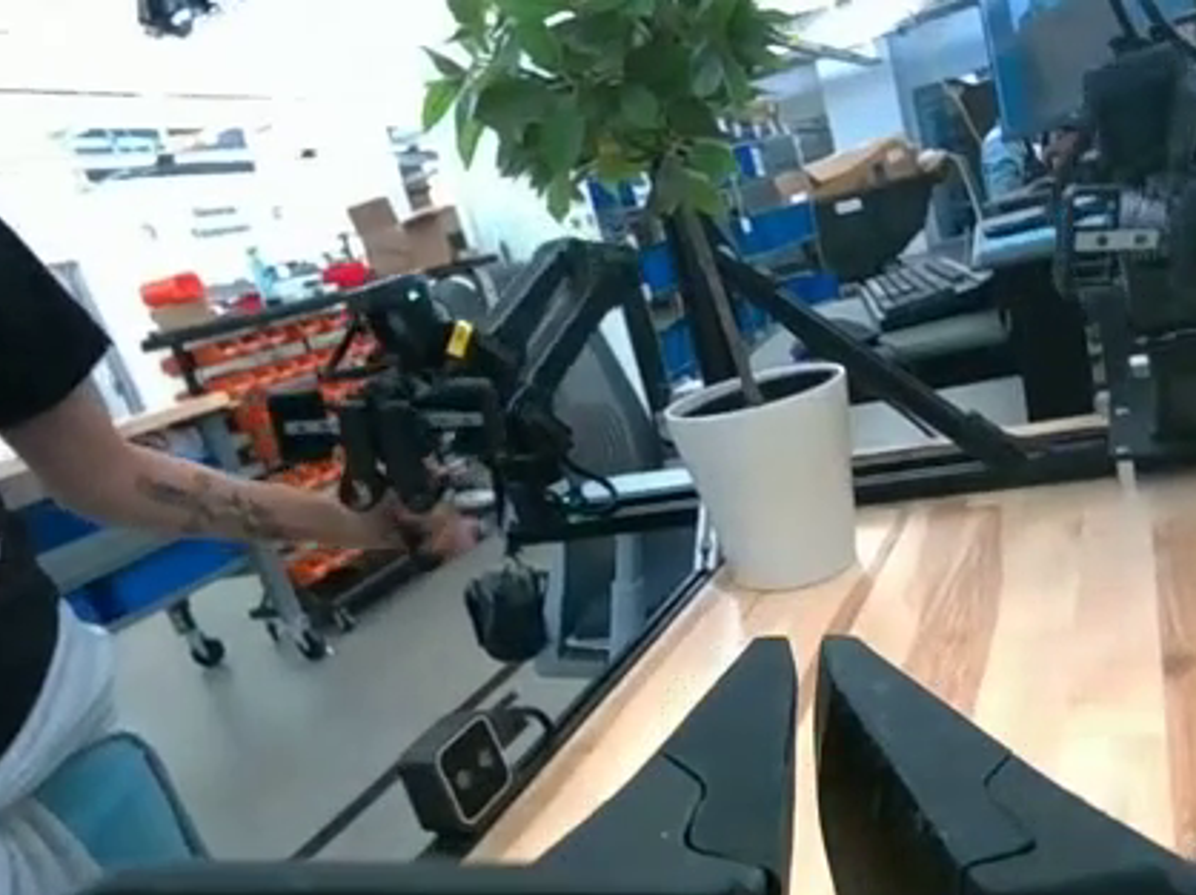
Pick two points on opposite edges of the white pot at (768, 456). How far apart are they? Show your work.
Actual size ~ 11.3 cm
Edge pixels: (701, 501), (852, 459)
Size in pixels = sqrt((852 - 701)**2 + (501 - 459)**2) = 157 px
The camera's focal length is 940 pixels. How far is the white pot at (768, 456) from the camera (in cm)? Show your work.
Distance from the camera = focal length * actual size / size in pixels = 940 * 11.3 / 157 = 67.7 cm
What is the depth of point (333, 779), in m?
2.420
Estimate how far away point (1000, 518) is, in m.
0.699
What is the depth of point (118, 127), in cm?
431.5
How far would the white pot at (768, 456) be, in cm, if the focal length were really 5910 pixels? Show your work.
Distance from the camera = focal length * actual size / size in pixels = 5910 * 11.3 / 157 = 425.4 cm
